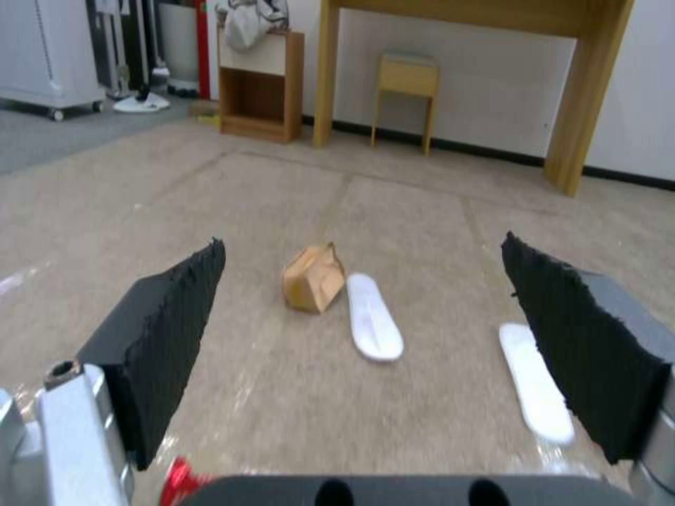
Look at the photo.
<question>From the spot at pixel 63,335, how far is the spot at pixel 247,130 (centimetres)?</question>
<answer>about 138.6 centimeters</answer>
<question>Which of the spot at pixel 247,130 and the spot at pixel 237,214 is at the front, depth-wise?</question>
<answer>the spot at pixel 237,214</answer>
<question>Let me check the distance from the spot at pixel 237,214 to the spot at pixel 320,57. (in centimetres)</question>
<answer>about 94.7 centimeters</answer>
<question>Compute the depth of the spot at pixel 222,210 in camera coordinates. (in centimetres)</question>
<answer>about 117.8 centimeters</answer>
<question>Let me know the depth of the spot at pixel 290,161. (in centimetres)</question>
<answer>about 166.3 centimeters</answer>
